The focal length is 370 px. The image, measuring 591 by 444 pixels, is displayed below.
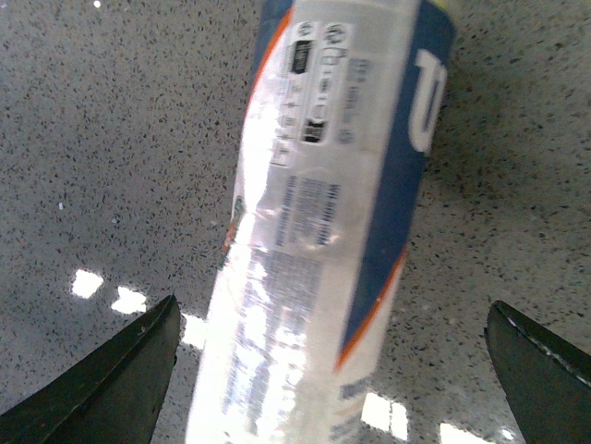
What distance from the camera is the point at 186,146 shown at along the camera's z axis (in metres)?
0.211

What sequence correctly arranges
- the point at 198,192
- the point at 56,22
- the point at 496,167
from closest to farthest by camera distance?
the point at 496,167, the point at 198,192, the point at 56,22

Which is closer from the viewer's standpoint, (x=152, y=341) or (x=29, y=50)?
(x=152, y=341)

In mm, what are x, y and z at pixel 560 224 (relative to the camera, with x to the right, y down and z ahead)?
(115, -1, 158)

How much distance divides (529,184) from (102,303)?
25.0cm

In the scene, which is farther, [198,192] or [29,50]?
[29,50]

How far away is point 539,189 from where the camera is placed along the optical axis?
16.0 centimetres

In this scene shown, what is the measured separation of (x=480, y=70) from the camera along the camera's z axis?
0.164 m

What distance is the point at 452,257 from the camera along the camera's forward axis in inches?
6.77

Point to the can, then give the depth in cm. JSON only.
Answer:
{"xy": [323, 213], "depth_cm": 10.2}

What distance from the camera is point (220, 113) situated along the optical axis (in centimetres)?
20.3

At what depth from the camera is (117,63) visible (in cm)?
22.2

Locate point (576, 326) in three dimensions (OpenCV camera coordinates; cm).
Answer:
(12.2, 4.3, 15.8)

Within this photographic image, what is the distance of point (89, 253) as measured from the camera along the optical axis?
0.237m

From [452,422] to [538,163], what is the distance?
127mm

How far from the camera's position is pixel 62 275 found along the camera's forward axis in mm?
246

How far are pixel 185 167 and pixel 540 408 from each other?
7.54 inches

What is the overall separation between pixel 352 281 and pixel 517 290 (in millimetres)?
105
